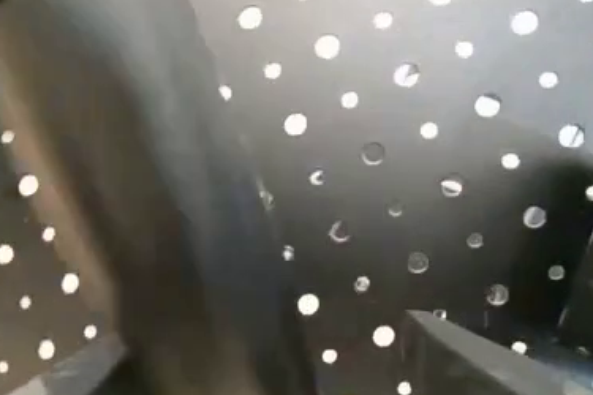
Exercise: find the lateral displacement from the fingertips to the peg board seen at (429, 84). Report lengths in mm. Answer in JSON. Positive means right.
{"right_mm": 43}

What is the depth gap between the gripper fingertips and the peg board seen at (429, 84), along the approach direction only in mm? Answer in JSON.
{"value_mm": 49}

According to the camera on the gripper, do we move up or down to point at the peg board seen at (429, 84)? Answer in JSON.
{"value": "up"}

